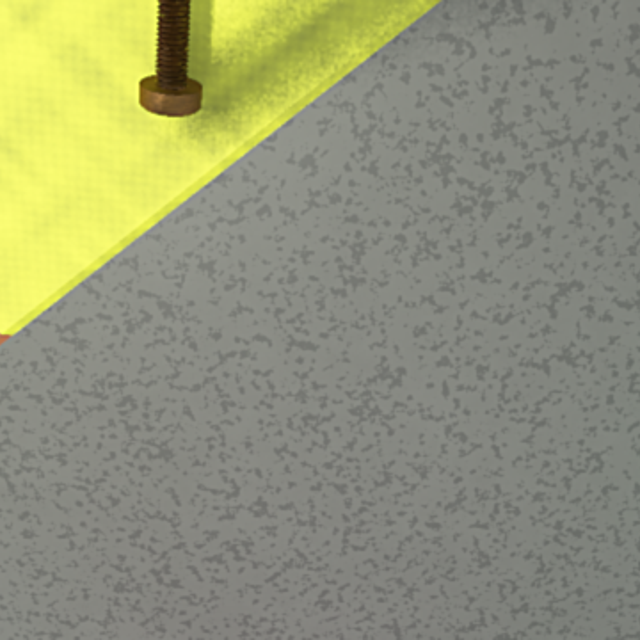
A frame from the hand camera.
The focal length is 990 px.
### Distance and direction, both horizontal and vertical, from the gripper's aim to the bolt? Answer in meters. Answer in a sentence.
You'd go 0.016 m to the left and 0.029 m up.

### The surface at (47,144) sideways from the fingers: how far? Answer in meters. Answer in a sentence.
My estimate is 0.038 m to the left.

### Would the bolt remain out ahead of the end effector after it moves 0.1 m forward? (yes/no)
no

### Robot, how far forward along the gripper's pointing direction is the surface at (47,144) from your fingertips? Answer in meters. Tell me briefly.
0.080 m ahead.

